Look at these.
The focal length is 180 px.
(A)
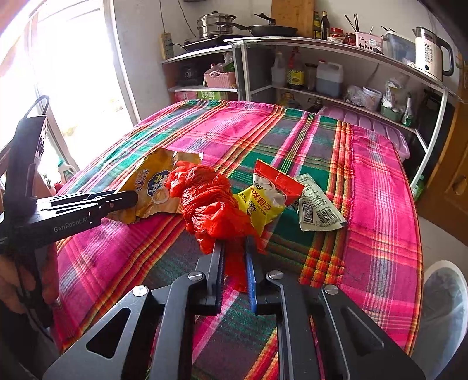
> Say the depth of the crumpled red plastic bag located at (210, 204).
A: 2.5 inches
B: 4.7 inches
B
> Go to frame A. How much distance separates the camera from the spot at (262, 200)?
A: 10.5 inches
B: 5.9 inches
B
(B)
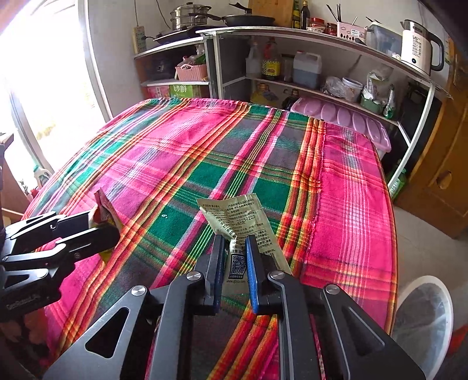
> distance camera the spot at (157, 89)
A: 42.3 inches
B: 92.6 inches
A
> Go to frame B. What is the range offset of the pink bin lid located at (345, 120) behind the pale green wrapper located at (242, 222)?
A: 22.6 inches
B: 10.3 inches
A
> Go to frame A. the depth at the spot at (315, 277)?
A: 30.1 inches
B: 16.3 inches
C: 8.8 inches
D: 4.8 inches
D
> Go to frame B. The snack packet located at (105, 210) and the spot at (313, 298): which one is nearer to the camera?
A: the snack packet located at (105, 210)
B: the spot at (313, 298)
B
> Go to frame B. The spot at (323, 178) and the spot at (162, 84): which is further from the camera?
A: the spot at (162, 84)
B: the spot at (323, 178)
A
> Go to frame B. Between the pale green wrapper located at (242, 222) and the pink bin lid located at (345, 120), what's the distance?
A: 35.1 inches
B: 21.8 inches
A
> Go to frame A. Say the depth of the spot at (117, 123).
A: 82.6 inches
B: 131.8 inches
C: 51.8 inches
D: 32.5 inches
C
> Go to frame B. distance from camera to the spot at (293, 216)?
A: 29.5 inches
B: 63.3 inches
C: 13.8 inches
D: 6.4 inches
D
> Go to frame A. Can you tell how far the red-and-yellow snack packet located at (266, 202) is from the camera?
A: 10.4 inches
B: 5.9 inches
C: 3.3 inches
B
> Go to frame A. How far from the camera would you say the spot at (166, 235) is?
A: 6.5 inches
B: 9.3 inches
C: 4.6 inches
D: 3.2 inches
A
